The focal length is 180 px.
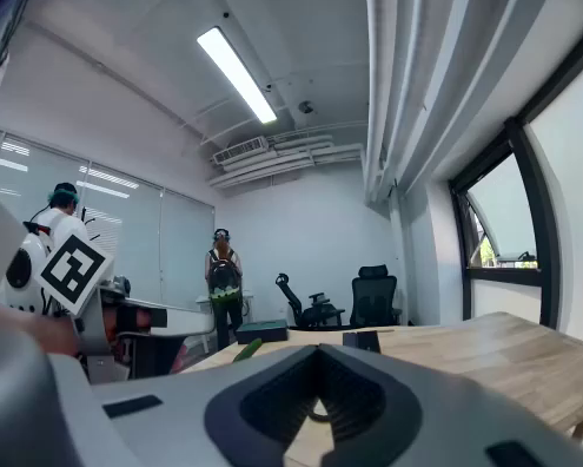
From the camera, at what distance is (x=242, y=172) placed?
2883 mm

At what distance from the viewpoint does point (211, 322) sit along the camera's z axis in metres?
0.177

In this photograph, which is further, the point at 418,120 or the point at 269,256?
the point at 269,256

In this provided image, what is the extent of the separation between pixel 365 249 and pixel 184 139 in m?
3.361

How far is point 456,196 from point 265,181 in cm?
284.3

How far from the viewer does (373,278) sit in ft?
5.709

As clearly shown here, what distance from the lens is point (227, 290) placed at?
1.685 m

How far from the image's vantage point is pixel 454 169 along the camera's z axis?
3.501ft

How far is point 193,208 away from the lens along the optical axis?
281.9cm

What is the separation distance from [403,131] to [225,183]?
9.214ft

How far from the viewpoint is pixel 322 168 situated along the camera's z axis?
9.448ft

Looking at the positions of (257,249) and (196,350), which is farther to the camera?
(257,249)

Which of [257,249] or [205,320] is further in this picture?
[257,249]

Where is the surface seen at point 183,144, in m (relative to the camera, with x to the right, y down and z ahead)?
(-1.777, -1.471, 2.642)

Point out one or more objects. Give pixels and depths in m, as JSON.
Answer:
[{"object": "person", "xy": [220, 284], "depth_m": 1.689}]

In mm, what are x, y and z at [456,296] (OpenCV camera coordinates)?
(1420, 511, 1084)

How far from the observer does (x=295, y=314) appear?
2160 mm

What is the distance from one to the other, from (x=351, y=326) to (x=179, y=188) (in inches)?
119.84
